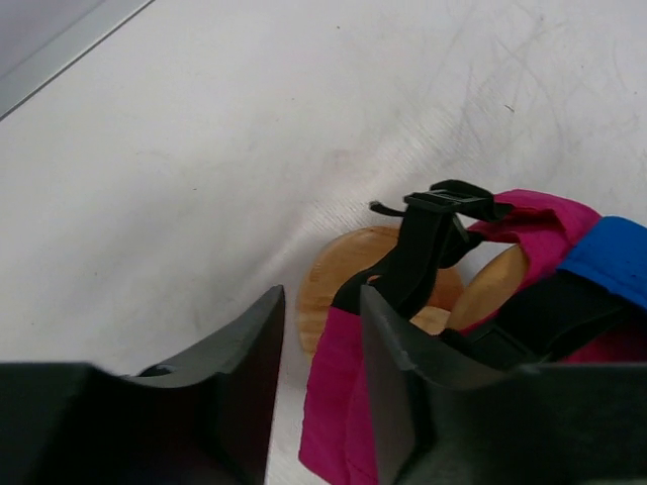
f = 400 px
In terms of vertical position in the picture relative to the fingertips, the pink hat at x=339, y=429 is further down.
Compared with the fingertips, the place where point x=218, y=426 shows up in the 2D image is lower.
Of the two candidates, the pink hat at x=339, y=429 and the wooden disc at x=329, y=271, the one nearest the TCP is the pink hat.
